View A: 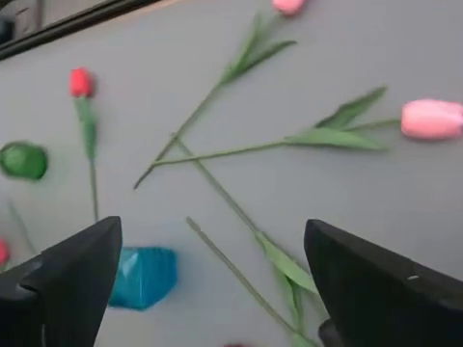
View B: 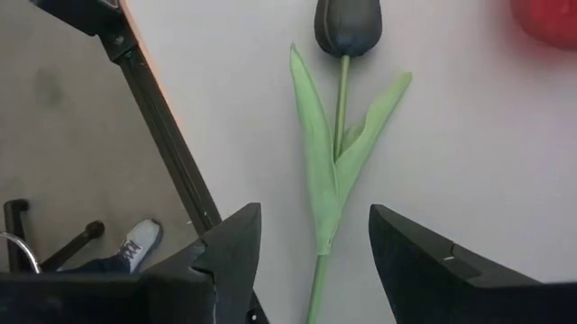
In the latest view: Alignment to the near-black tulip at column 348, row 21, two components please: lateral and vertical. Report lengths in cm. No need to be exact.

2cm to the right / 7cm up

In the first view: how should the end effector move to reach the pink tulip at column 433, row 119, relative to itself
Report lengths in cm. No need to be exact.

21cm to the right / 1cm up / 18cm forward

